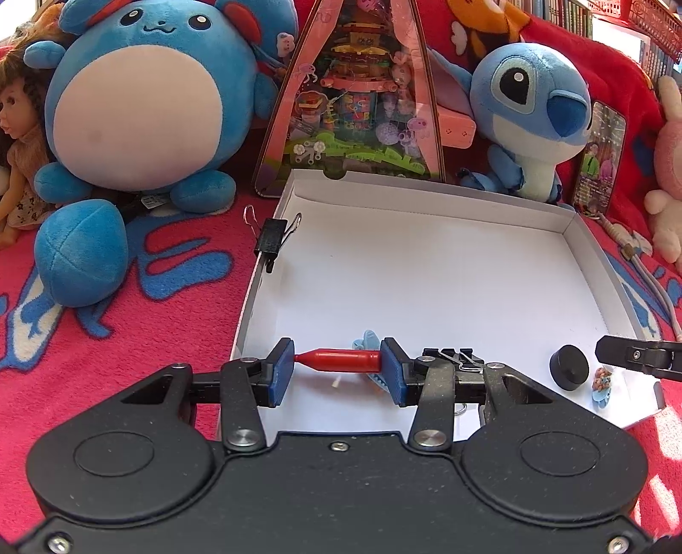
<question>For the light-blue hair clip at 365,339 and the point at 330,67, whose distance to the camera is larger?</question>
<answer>the point at 330,67</answer>
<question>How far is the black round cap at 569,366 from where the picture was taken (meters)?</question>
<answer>~0.171 m</answer>
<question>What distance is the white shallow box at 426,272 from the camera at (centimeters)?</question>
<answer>~23.2 cm</answer>
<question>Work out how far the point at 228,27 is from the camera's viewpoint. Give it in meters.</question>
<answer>~0.191 m</answer>
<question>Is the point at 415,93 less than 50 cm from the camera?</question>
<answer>yes</answer>
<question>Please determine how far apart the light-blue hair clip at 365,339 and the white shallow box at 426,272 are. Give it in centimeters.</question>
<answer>~7.9 cm</answer>
